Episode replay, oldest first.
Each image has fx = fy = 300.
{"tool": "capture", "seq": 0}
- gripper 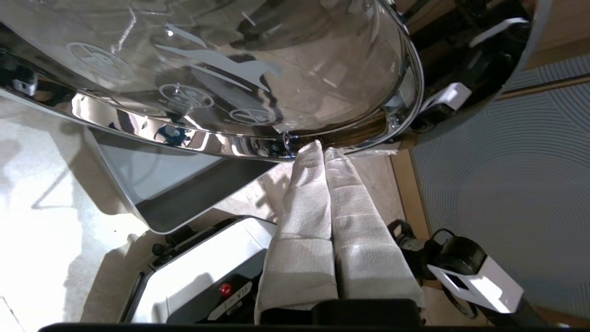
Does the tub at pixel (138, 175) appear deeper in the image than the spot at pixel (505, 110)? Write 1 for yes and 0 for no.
0
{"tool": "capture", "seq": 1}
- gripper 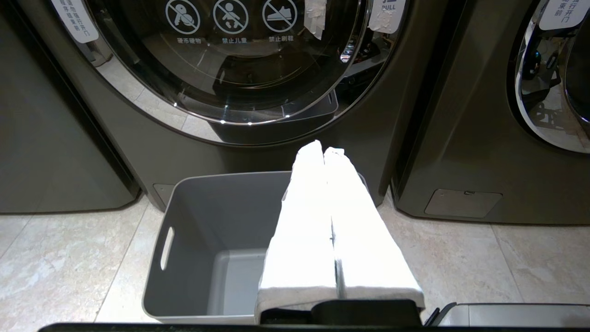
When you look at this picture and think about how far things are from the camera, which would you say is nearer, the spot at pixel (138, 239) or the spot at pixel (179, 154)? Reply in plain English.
When the spot at pixel (138, 239) and the spot at pixel (179, 154) are compared by distance to the camera, the closer is the spot at pixel (179, 154).
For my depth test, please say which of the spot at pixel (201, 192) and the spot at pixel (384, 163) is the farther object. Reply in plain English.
Checking the spot at pixel (201, 192) against the spot at pixel (384, 163), the farther from the camera turns out to be the spot at pixel (384, 163).
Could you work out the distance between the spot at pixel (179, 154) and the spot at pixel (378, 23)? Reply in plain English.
The actual distance between the spot at pixel (179, 154) and the spot at pixel (378, 23) is close to 49.0 cm.
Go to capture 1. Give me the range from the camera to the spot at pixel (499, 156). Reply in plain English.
By my estimate, the spot at pixel (499, 156) is 64.6 cm from the camera.
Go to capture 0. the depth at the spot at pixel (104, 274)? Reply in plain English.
The picture puts the spot at pixel (104, 274) at a depth of 72.7 cm.
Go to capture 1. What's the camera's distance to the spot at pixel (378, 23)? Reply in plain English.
The range from the camera to the spot at pixel (378, 23) is 46.6 cm.
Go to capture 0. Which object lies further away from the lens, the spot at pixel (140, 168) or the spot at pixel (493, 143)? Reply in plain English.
Comparing how far the spot at pixel (140, 168) and the spot at pixel (493, 143) are from the camera, the farther is the spot at pixel (493, 143).
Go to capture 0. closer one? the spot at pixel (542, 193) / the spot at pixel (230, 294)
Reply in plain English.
Between the spot at pixel (542, 193) and the spot at pixel (230, 294), the one that comes first in depth is the spot at pixel (230, 294).
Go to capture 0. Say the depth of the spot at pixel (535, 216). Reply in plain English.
Seen from the camera, the spot at pixel (535, 216) lies at a depth of 111.9 cm.
